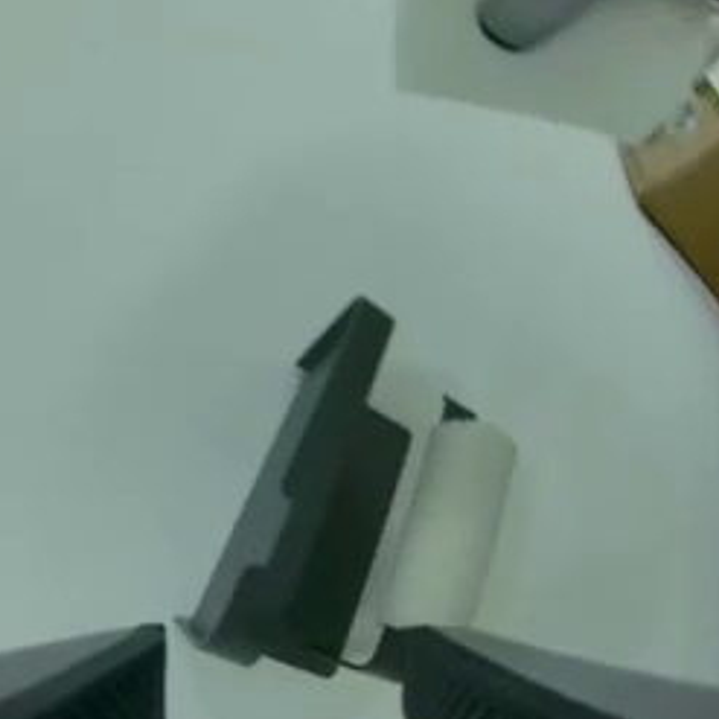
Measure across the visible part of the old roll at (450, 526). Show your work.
Real size ≈ 4.2 cm
Edge pixels: (409, 516), (496, 539)
Apparent size = √((496 - 409)² + (539 - 516)²) = 90 px
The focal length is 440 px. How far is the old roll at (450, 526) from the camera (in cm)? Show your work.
Depth = focal length × real size / apparent size = 440 × 4.2 / 90 = 20.5 cm
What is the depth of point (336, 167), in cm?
36.1
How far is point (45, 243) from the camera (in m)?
0.246
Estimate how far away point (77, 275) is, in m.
0.248
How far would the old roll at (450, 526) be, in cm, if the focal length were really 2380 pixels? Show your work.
Depth = focal length × real size / apparent size = 2380 × 4.2 / 90 = 111.1 cm
